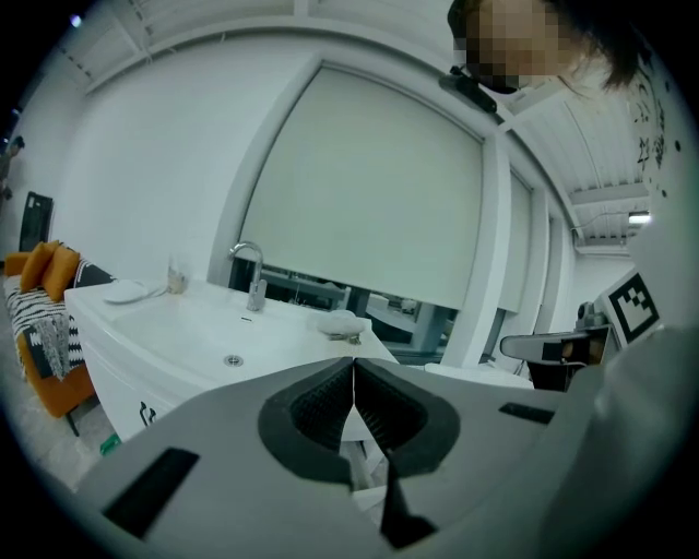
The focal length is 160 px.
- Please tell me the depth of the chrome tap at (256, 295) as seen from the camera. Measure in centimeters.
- 54.9 cm
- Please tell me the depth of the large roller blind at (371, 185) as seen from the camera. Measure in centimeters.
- 87.2 cm
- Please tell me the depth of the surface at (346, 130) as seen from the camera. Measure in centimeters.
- 80.9 cm
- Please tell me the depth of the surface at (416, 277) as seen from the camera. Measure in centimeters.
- 98.3 cm
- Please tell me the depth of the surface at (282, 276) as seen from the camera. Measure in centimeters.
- 136.6 cm
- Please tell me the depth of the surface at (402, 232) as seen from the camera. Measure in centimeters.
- 93.5 cm
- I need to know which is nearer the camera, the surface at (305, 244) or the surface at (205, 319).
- The surface at (205, 319)
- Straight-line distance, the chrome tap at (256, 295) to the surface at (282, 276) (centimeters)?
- 85.7 cm
